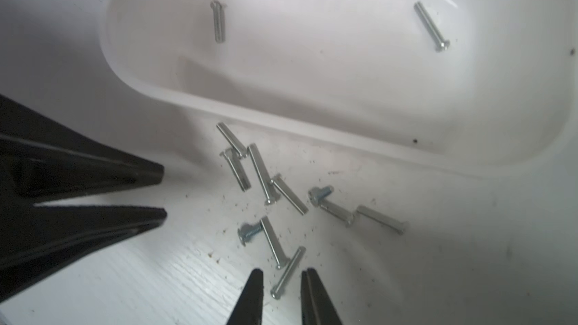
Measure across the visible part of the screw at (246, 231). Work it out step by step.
Actual size ≈ 1.8 cm
Endpoints: (239, 239), (258, 221)
Size in pixels = √((258 - 239)² + (239 - 221)²) = 26 px
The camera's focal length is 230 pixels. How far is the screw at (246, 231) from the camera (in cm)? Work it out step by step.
Depth = focal length · actual size / size in pixels = 230 · 1.8 / 26 = 15.9 cm
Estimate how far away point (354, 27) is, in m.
0.19
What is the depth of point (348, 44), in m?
0.19
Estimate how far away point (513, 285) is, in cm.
15.5
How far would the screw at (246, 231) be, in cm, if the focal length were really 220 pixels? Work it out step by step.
Depth = focal length · actual size / size in pixels = 220 · 1.8 / 26 = 15.2 cm
